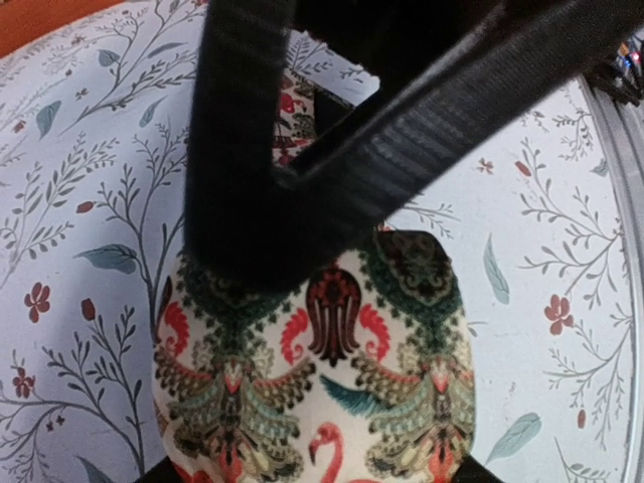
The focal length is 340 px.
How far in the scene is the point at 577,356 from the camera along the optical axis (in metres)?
0.116

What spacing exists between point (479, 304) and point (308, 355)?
87 millimetres

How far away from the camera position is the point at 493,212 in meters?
0.146

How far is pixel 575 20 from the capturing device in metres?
0.033

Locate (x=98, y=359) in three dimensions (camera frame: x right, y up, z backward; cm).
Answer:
(-8.3, -4.6, -10.5)

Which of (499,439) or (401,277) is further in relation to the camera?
(499,439)

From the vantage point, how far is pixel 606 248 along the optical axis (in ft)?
0.469

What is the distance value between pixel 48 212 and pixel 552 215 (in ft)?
0.824

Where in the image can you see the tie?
(401, 404)

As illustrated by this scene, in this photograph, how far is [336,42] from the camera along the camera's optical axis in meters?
0.088

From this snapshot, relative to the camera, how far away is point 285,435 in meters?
0.061

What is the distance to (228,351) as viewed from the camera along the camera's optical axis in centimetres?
6.8

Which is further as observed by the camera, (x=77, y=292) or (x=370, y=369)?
(x=77, y=292)

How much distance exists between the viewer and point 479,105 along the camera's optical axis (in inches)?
1.57

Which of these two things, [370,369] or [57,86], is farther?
[57,86]

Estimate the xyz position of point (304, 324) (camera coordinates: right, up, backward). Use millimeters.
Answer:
(-3, -19, -72)

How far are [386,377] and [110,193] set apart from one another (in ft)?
0.455

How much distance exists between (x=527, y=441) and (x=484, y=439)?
0.069 feet
